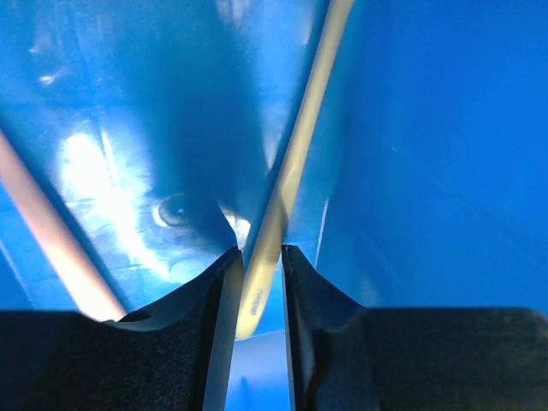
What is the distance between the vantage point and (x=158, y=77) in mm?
99

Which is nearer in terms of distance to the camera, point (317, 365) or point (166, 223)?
point (317, 365)

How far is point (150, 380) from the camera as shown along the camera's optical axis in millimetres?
51

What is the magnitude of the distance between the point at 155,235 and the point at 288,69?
7.8 centimetres

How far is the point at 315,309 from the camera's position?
77 mm

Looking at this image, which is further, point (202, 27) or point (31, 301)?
point (31, 301)

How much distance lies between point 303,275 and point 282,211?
0.123 ft

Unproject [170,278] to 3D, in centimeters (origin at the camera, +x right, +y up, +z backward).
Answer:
(-4.6, -3.0, -14.5)

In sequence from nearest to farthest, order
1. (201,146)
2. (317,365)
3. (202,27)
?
(317,365), (202,27), (201,146)

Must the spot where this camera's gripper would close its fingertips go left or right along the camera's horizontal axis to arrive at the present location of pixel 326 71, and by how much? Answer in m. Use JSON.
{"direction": "right", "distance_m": 0.023}

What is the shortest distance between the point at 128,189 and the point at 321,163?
0.236 feet

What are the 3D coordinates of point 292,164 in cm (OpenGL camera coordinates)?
(0.6, 1.7, -12.5)

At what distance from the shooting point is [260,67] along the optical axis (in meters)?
0.105

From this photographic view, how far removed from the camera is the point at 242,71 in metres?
0.104

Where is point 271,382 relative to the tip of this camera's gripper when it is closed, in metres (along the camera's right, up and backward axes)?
(0.004, -0.076, -0.035)

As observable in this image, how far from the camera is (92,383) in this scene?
3.6 centimetres

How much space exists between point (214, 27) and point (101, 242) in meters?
0.086

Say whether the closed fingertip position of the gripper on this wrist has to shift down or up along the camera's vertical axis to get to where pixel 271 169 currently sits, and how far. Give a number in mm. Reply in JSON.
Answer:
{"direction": "up", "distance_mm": 34}

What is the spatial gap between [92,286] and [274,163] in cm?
8.9

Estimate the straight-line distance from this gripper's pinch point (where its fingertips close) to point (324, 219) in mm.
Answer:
32

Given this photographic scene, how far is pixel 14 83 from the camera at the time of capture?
0.090m

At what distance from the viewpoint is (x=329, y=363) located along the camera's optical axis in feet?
0.154

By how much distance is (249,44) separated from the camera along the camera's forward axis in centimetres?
10.0

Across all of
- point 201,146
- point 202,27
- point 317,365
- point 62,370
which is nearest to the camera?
point 62,370

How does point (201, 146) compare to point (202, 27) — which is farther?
point (201, 146)

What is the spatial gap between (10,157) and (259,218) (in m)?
0.085

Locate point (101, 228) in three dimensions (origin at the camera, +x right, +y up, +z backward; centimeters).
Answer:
(-6.4, -0.7, -12.2)
